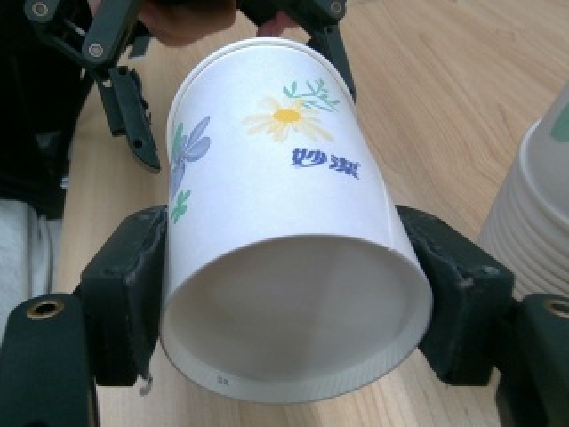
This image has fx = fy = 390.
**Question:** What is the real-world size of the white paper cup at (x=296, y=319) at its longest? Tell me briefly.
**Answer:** Roughly 3.4 inches.

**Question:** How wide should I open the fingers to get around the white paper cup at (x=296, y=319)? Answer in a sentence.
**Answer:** I'd estimate 1.8 inches.

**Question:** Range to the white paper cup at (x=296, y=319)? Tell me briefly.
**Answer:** Around 3.0 inches.

